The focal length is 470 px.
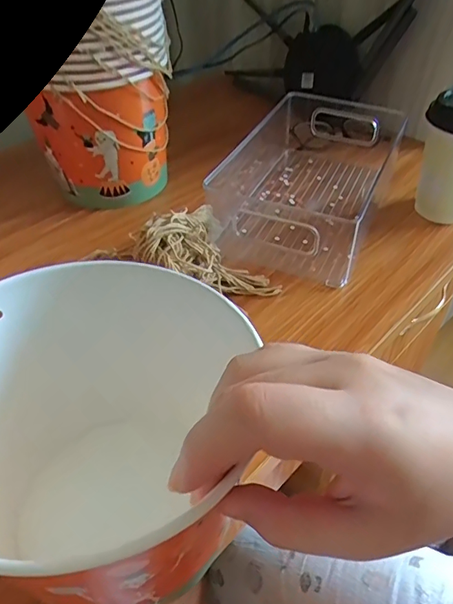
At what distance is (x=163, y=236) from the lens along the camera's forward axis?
397 mm

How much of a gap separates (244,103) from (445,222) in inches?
16.65

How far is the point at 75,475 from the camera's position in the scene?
316 millimetres

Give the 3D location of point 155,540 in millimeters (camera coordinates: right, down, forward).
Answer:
(-25, 85, 163)

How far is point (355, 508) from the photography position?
16.3 centimetres

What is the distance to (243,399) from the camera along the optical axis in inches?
5.60

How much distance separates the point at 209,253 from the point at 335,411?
0.287 m

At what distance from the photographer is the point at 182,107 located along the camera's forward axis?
3.069 ft

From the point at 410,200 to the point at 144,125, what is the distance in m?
0.313

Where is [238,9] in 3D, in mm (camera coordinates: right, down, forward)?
(22, -450, 795)

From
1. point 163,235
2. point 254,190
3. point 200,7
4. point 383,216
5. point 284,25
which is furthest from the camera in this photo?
point 200,7

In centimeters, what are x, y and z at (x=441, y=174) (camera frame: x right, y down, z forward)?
(23.3, -13.7, 51.4)

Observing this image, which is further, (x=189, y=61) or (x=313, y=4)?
(x=189, y=61)

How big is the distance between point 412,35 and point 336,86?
11.3 cm

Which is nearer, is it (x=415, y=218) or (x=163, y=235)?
(x=163, y=235)

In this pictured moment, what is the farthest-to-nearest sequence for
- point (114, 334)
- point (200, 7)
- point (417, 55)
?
point (200, 7), point (417, 55), point (114, 334)

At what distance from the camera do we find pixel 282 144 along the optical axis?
662mm

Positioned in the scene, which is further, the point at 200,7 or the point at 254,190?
the point at 200,7

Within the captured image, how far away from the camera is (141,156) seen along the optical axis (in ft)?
1.769

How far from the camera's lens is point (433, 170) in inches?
20.33

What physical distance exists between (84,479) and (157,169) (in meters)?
0.368

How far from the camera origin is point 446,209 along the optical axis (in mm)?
552

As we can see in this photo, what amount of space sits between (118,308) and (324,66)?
1.800 ft
